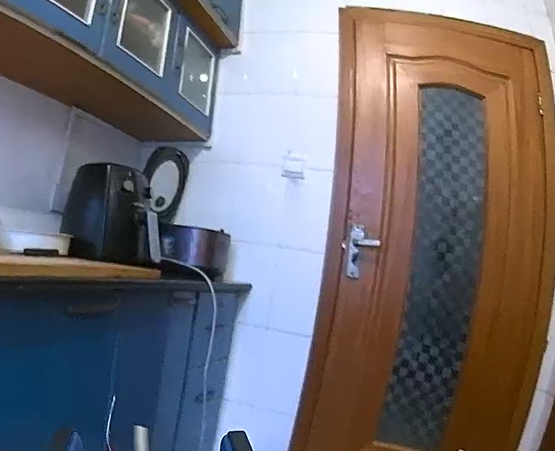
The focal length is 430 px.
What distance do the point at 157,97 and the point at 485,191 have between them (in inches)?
44.86

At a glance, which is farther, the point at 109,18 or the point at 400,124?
the point at 400,124

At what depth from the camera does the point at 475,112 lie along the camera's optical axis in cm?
148.1

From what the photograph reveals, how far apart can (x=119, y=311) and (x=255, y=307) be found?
795mm

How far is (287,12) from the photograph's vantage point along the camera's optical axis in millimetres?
1699

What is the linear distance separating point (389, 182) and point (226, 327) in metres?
0.775

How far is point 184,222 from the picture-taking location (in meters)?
1.671

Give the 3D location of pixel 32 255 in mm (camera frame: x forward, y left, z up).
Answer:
(847, 534, -50)

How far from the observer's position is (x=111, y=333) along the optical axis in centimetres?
79.8

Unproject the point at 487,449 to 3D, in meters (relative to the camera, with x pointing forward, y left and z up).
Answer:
(1.290, -0.815, -0.715)

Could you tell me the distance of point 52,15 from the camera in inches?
31.91

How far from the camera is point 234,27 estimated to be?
1.657 meters

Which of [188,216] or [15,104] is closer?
[15,104]

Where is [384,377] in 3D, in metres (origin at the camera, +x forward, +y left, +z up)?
(1.411, -0.389, -0.494)

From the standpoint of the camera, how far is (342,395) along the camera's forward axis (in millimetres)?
1425

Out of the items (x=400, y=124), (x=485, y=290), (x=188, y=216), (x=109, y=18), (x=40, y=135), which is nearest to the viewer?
(x=109, y=18)

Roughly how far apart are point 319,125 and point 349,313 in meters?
0.686

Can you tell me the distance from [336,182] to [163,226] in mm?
628

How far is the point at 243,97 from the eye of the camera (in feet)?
5.542

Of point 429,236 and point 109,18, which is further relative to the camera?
point 429,236

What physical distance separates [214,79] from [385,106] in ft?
2.182

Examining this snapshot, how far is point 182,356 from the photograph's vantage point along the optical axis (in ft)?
3.757

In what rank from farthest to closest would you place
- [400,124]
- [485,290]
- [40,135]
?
[400,124] > [485,290] > [40,135]
